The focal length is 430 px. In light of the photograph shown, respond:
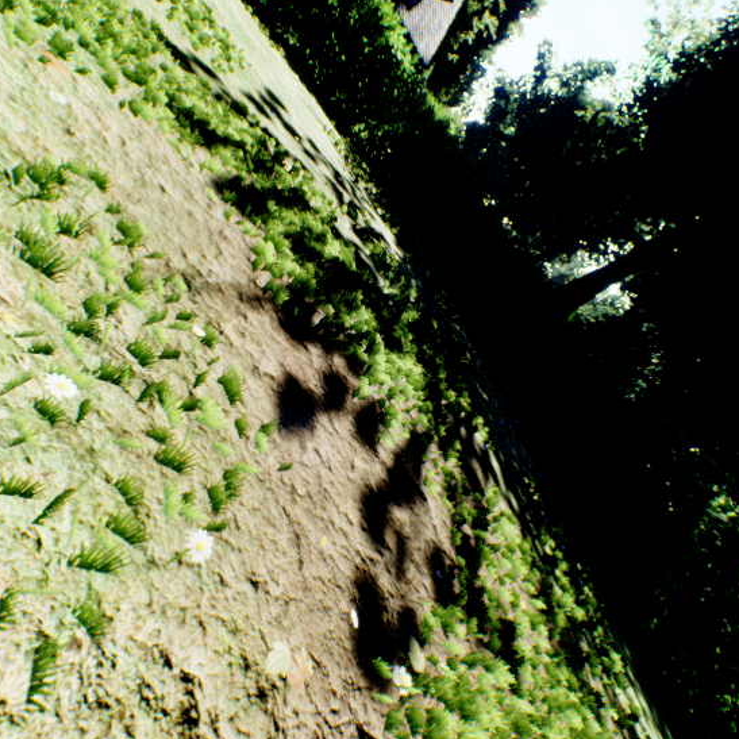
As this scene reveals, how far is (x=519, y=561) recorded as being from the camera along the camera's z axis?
138 inches

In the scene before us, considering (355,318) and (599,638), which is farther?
(599,638)

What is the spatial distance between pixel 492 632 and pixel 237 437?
1968 mm

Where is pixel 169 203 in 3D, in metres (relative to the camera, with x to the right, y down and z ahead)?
(-1.03, -0.86, 2.16)

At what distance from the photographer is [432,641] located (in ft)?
6.77

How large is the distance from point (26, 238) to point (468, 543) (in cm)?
300

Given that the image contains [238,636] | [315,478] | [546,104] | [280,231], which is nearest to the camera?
[238,636]

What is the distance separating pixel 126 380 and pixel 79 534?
0.44 meters

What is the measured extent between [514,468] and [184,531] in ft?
16.0

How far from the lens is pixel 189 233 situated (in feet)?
7.14

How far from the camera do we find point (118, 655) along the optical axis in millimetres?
930

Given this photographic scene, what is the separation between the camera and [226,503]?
4.34 ft

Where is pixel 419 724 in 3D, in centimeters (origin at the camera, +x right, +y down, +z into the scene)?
(17, 122, 155)

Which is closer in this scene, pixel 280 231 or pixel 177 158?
pixel 177 158

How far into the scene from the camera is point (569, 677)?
307 cm

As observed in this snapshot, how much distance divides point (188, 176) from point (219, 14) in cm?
462

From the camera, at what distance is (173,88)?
2.95 metres

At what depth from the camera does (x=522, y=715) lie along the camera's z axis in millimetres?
2254

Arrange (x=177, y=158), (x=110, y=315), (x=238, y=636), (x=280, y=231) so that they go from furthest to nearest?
1. (x=280, y=231)
2. (x=177, y=158)
3. (x=110, y=315)
4. (x=238, y=636)

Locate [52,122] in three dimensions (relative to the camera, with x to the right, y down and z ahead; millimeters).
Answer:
(-1312, -1022, 1709)

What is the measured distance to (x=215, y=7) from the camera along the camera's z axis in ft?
17.7

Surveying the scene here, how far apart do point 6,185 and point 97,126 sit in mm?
858

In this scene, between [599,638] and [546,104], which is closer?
[599,638]
